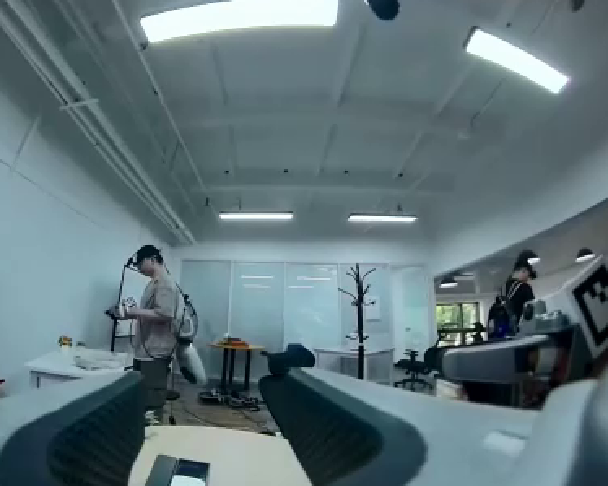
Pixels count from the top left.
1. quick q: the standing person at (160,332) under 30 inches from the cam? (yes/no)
No
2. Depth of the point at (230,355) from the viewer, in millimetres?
3769 millimetres
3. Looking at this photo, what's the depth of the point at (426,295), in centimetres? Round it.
543 centimetres
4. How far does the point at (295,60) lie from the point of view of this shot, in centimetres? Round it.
247 centimetres
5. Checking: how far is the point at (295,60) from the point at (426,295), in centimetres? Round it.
506 centimetres
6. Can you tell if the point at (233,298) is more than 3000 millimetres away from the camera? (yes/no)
Yes
